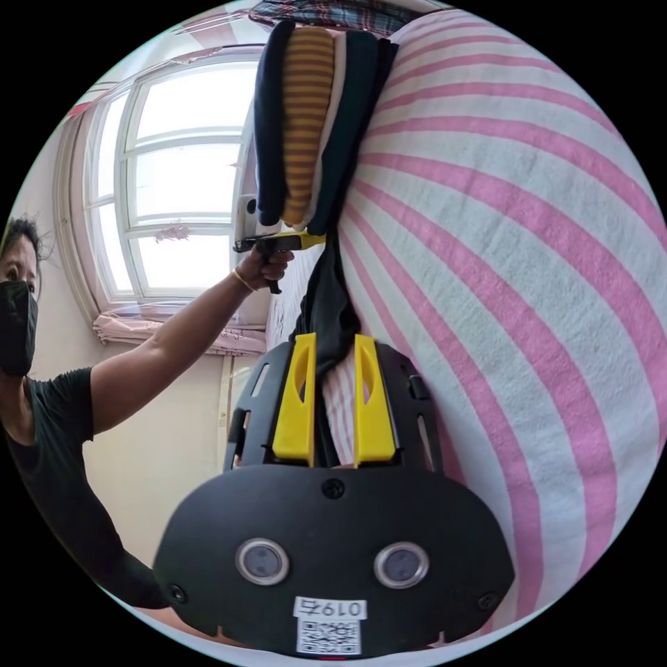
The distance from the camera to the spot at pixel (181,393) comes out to one hundred forty-eight centimetres.
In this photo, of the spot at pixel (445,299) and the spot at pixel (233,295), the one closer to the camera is the spot at pixel (445,299).
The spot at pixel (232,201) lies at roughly one hundred thirteen centimetres from the camera.
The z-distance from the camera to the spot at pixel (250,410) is seven centimetres.
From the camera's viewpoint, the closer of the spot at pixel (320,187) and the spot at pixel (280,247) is the spot at pixel (320,187).
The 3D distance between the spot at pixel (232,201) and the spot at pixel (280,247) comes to one hundred forty-one centimetres.
